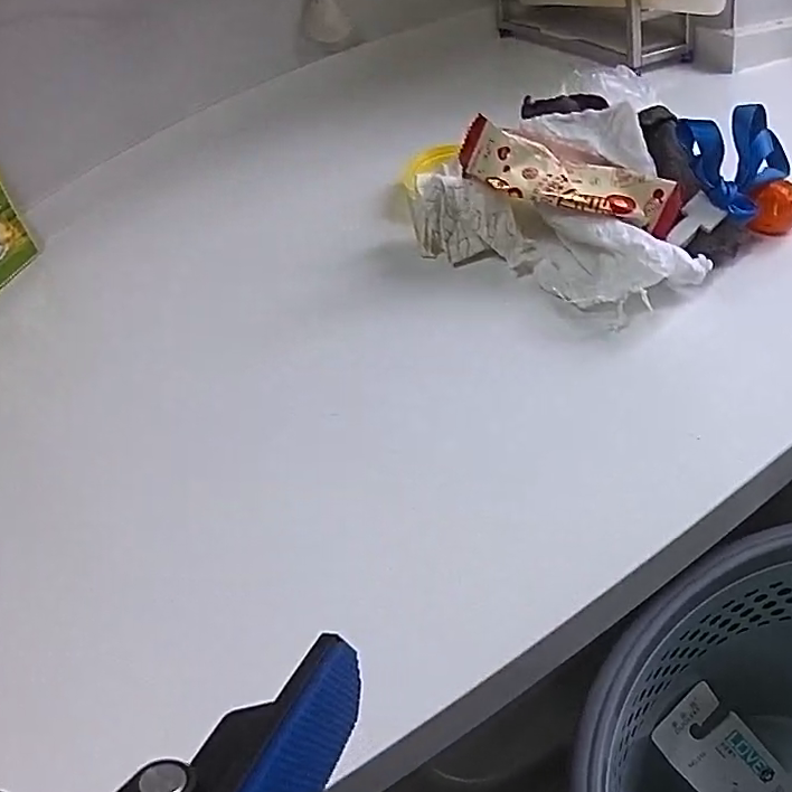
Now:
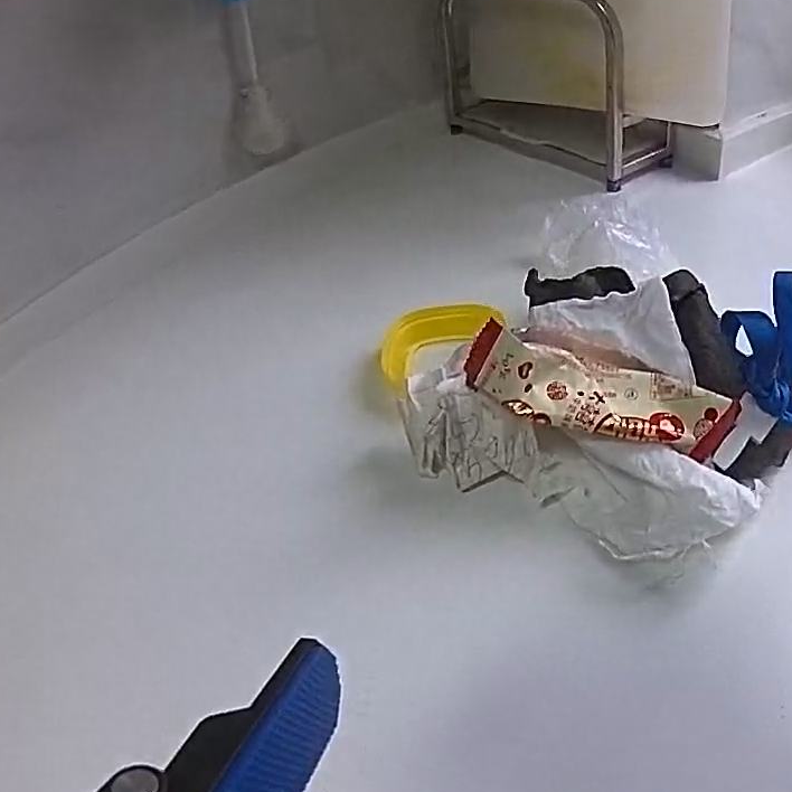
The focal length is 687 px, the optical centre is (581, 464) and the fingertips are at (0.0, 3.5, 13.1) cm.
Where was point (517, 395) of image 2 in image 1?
[497, 173]
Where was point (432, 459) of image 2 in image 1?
[430, 239]
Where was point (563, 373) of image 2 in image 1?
[537, 161]
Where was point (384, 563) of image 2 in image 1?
[380, 320]
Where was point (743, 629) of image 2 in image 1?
[677, 371]
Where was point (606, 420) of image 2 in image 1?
[568, 194]
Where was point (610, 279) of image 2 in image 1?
[589, 102]
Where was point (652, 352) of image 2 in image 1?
[620, 157]
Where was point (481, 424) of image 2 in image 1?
[469, 202]
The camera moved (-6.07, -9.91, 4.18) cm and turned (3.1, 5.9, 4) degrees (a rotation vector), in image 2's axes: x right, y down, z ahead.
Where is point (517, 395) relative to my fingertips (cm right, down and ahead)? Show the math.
Match in image 1: (497, 173)
Lens distortion: too large to triangulate
Depth by eye ≈ 29.5 cm
Right of the camera = (x - centre x) × depth / focal length = (517 - 581) × 29.5 / 687 = -2.7 cm
Down from the camera = (y - centre y) × depth / focal length = (395 - 464) × 29.5 / 687 = -3.0 cm
Offset = (right, down, depth) - fingertips = (-2.7, -3.0, 29.5) - (0.0, 3.5, 13.1) = (-2.7, -6.5, 16.4) cm
If I closed now, would that point be between the fingertips? no
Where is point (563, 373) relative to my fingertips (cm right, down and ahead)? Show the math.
Match in image 1: (537, 161)
Lens distortion: too large to triangulate
Depth by eye ≈ 30.1 cm
Right of the camera = (x - centre x) × depth / focal length = (563 - 581) × 30.1 / 687 = -0.8 cm
Down from the camera = (y - centre y) × depth / focal length = (373 - 464) × 30.1 / 687 = -4.0 cm
Offset = (right, down, depth) - fingertips = (-0.8, -4.0, 30.1) - (0.0, 3.5, 13.1) = (-0.8, -7.5, 17.0) cm
If I closed now, would that point be between the fingertips? no
